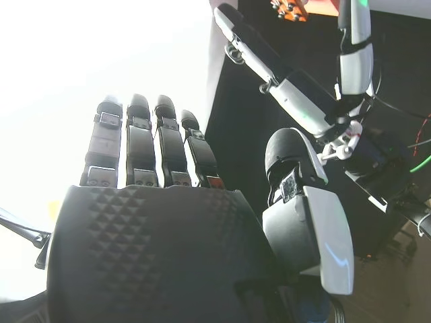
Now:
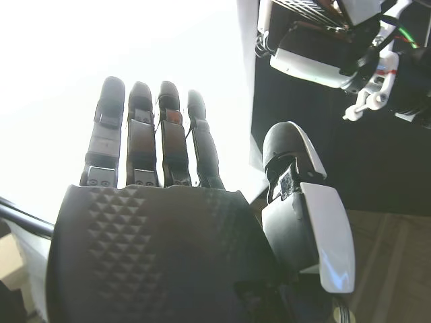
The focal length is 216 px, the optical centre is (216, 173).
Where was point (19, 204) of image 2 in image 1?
out of view
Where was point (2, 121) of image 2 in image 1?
out of view
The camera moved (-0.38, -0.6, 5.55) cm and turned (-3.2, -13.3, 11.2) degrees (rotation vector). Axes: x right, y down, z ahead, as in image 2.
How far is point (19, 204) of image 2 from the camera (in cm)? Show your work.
Same point in image 1: out of view, so can't triangulate
Estimated depth ≈ 34.2 cm
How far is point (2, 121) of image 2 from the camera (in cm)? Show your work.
Same point in image 1: out of view, so can't triangulate
Estimated depth ≈ 27.8 cm
